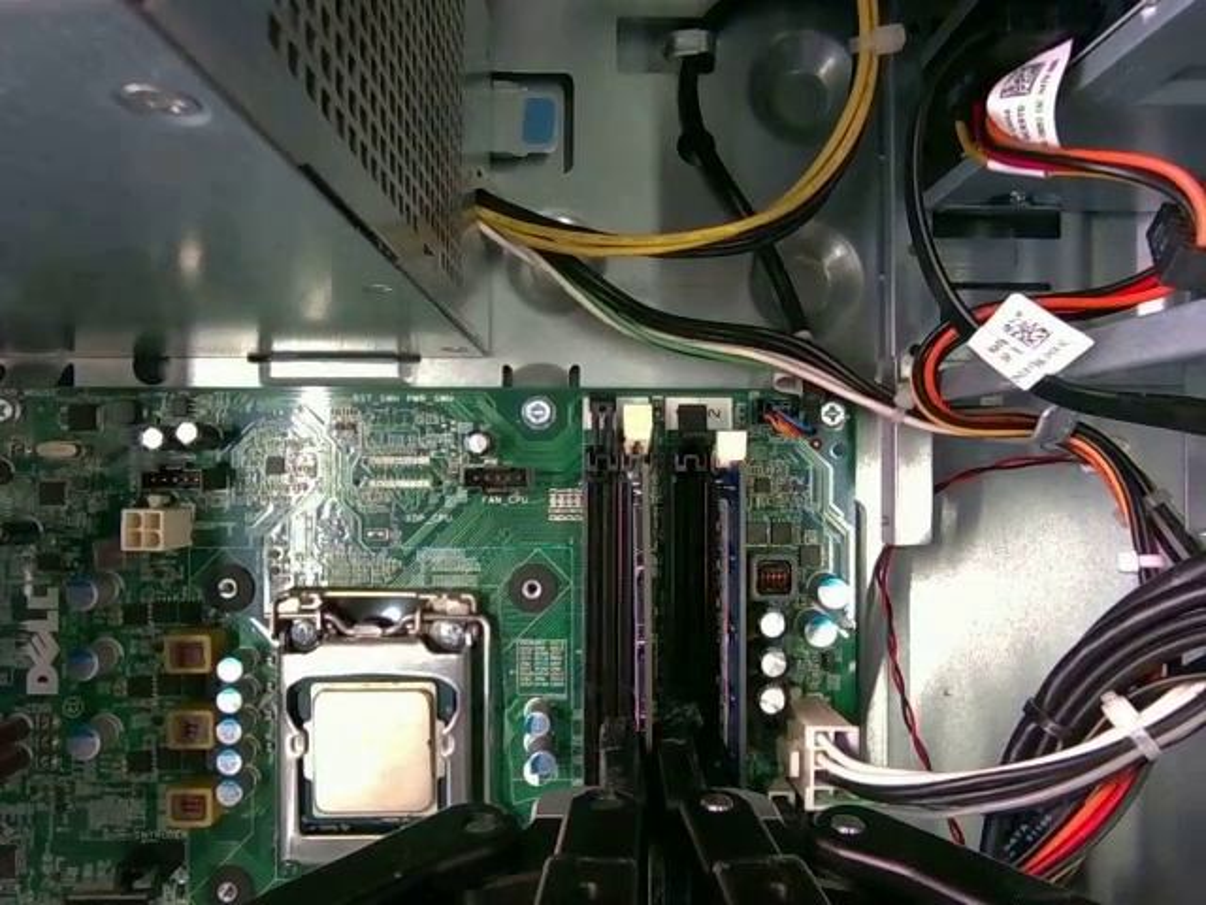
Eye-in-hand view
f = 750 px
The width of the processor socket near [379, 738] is 3.0 cm.
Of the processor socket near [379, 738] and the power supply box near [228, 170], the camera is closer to the power supply box.
